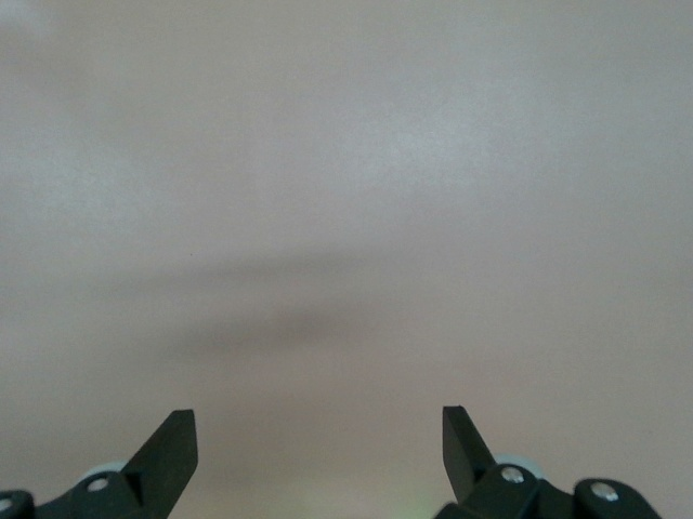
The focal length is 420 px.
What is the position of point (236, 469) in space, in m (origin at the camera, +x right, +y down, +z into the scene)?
(-0.184, 0.342, 0.680)

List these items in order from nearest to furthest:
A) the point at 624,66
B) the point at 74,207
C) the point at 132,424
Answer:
the point at 624,66 → the point at 74,207 → the point at 132,424

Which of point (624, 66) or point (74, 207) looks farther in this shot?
point (74, 207)

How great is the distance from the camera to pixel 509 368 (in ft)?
2.100

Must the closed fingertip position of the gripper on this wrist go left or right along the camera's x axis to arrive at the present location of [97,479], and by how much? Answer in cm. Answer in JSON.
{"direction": "left", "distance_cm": 5.5}

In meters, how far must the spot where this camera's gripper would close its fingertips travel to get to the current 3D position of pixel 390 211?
0.466

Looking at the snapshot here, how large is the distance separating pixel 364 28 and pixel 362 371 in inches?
19.43

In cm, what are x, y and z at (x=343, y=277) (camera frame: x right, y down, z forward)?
(-0.8, 2.4, 62.3)

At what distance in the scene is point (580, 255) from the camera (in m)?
0.608

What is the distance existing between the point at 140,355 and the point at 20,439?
25.5 cm

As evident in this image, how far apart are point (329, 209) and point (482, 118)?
0.813 ft

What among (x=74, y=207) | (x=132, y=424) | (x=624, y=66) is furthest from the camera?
(x=132, y=424)

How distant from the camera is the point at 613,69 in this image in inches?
22.22

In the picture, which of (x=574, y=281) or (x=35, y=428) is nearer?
(x=574, y=281)

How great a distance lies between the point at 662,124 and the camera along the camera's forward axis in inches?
22.60

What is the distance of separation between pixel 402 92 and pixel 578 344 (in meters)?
0.456

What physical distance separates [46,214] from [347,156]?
45.4 centimetres

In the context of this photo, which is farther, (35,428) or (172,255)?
(35,428)

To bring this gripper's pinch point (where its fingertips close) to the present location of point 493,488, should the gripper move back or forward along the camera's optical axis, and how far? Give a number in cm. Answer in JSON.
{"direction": "back", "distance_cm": 6.2}

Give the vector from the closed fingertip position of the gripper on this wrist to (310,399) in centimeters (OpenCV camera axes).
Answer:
(-5.0, 15.8, 49.3)

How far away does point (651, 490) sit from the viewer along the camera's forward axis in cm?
66.9

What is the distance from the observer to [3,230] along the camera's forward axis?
0.620 meters

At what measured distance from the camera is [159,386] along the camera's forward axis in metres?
0.658

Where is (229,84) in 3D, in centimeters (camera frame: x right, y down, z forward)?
(-16.7, -24.6, 58.1)

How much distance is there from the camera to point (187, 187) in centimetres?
60.6

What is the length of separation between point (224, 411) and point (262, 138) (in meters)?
0.425

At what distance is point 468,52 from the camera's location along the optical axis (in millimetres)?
566
